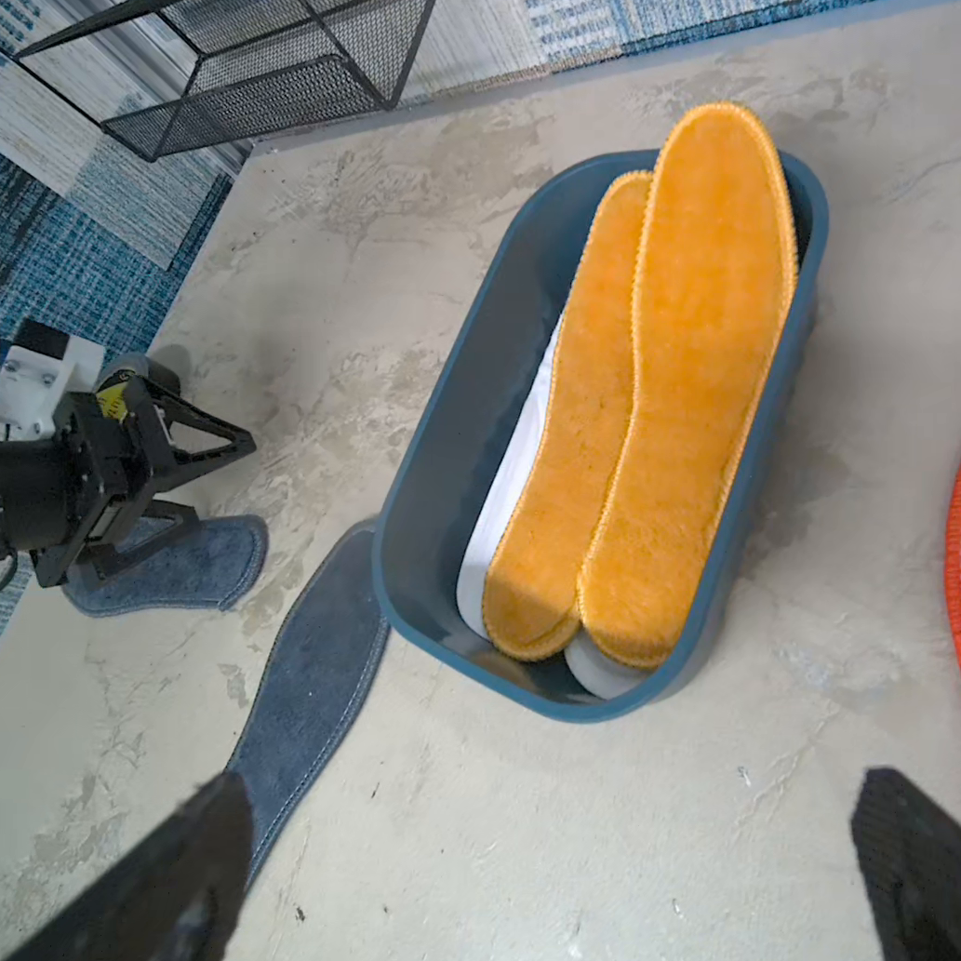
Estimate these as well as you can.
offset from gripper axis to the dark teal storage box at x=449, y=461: 6 cm to the left / 6 cm down
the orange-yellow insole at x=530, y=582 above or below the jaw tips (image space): above
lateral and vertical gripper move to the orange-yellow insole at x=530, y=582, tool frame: 1 cm to the left / 10 cm down
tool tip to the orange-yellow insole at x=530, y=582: 21 cm
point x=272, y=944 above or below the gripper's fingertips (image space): below
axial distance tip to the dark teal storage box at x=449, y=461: 23 cm
